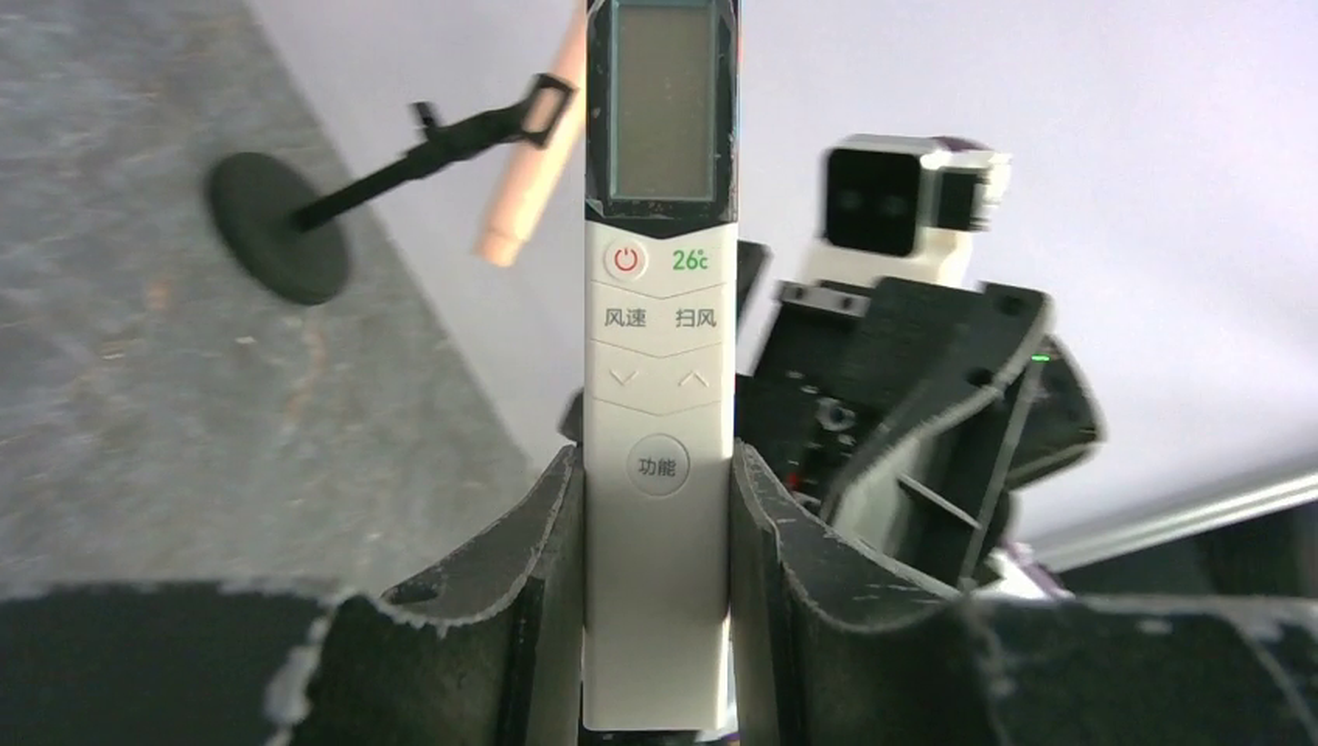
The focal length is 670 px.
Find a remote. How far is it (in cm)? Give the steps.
Position in the image: (661, 42)
Edges: (587, 364), (734, 366)
Apparent size = sqrt((734 - 587)^2 + (366 - 364)^2) = 147 px
Physical size ≈ 2.7 cm
Depth = focal length * physical size / apparent size = 670 * 2.7 / 147 = 12.3 cm
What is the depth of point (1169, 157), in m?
0.626
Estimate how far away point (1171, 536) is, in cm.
74.1
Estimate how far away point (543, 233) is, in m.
0.685
